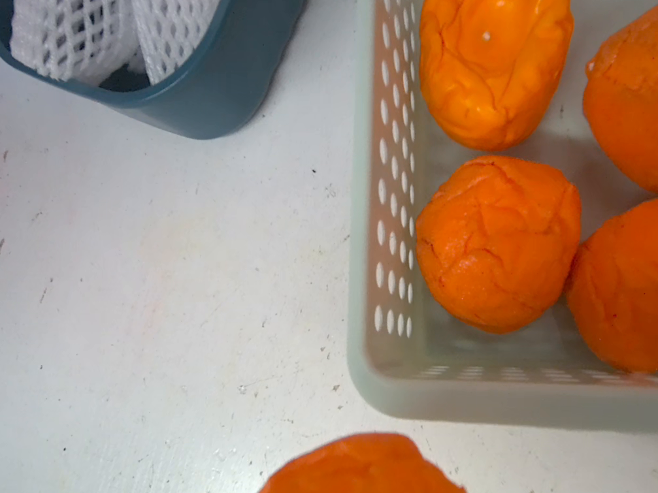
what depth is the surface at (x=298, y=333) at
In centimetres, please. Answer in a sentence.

The surface at (x=298, y=333) appears at a camera distance of 24.1 cm.

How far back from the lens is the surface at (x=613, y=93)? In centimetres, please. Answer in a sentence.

The camera is separated from the surface at (x=613, y=93) by 16.0 cm.

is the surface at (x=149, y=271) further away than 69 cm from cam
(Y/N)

N

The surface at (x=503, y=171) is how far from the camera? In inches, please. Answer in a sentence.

Seen from the camera, the surface at (x=503, y=171) lies at a depth of 6.4 in.

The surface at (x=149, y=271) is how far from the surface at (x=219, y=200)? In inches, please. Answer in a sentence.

The direct distance between the surface at (x=219, y=200) and the surface at (x=149, y=271) works out to 2.4 in.

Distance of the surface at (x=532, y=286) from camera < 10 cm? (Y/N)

N

